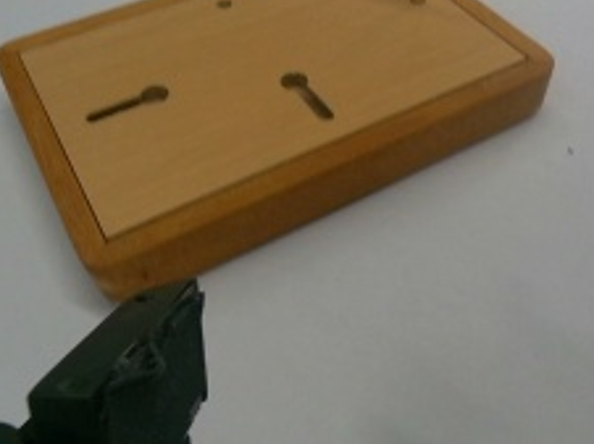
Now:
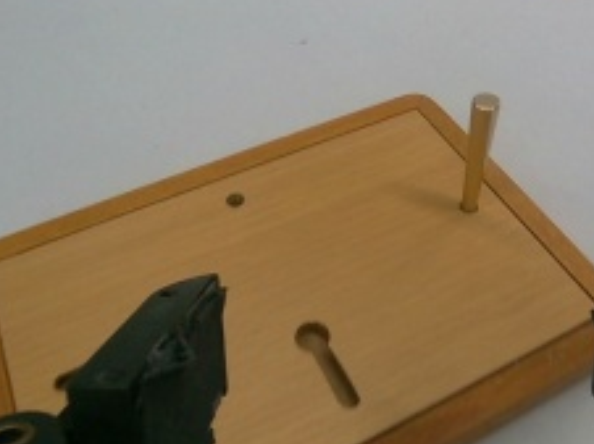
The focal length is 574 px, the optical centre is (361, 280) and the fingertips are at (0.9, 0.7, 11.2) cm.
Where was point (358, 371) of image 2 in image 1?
[332, 100]
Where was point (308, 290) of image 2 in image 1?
[288, 56]
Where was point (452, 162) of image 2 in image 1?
out of view
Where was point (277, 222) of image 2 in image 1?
[260, 15]
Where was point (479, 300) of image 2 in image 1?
[427, 55]
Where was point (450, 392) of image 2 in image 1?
[405, 108]
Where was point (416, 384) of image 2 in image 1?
[378, 104]
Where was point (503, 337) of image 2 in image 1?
[447, 75]
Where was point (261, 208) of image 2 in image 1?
[247, 8]
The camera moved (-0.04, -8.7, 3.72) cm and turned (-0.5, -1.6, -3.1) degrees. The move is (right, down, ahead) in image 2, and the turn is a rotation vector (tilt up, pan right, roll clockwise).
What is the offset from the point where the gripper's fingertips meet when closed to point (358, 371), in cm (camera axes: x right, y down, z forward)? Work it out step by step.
In image 1: (332, 100)
Lens distortion: small
Without the rotation = (332, 100) rotated by (0.5, 1.6, 3.1) degrees = (358, 94)
Parallax in y = 94 − 371 = -277 px
Pixels from centre = 94 − 280 = -186 px
Depth = (focal length × move down − pixels from centre × move ahead) ÷ parallax = (574 × (-8.7) − (-186) × 3.72) ÷ (-277) = (-4993.8 − (-691.92)) ÷ (-277) = -4301.88 ÷ (-277) = 15.5 cm
Right of the camera = (x − centre x) × depth ÷ focal length = (358 − 361) × 15.5 ÷ 574 = -0.1 cm
Down from the camera = (y − centre y) × depth ÷ focal length = (371 − 280) × 15.5 ÷ 574 = 2.5 cm
From the fingertips = (right, down, depth) − fingertips = (-0.1, 2.5, 15.5) − (0.9, 0.7, 11.2) = (-1.0, 1.8, 4.3) cm
Between the fingers? no
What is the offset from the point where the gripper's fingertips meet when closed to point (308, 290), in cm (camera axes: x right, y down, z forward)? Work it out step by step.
In image 1: (288, 56)
Lens distortion: small
Without the rotation = (288, 56) rotated by (0.5, 1.6, 3.1) degrees = (316, 48)
Parallax in y = 48 − 290 = -242 px
Pixels from centre = 48 − 280 = -232 px
Depth = (focal length × move down − pixels from centre × move ahead) ÷ parallax = (574 × (-8.7) − (-232) × 3.72) ÷ (-242) = (-4993.8 − (-863.04)) ÷ (-242) = -4130.76 ÷ (-242) = 17.1 cm
Right of the camera = (x − centre x) × depth ÷ focal length = (308 − 361) × 17.1 ÷ 574 = -1.6 cm
Down from the camera = (y − centre y) × depth ÷ focal length = (290 − 280) × 17.1 ÷ 574 = 0.3 cm
From the fingertips = (right, down, depth) − fingertips = (-1.6, 0.3, 17.1) − (0.9, 0.7, 11.2) = (-2.5, -0.4, 5.9) cm
Between the fingers? no
